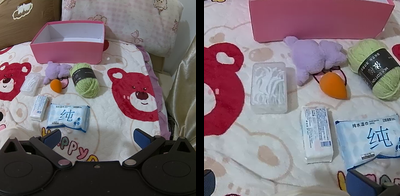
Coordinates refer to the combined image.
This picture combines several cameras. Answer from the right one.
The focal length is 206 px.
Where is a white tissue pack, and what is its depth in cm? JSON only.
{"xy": [317, 135], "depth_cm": 30.9}
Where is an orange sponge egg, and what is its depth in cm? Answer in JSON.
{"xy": [334, 86], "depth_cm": 33.3}
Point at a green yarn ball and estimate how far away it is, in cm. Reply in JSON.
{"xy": [378, 69], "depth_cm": 31.3}
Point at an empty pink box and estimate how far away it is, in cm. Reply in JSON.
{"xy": [317, 20], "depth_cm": 35.1}
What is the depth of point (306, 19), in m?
0.347
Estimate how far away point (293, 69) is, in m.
0.381
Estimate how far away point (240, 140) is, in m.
0.328
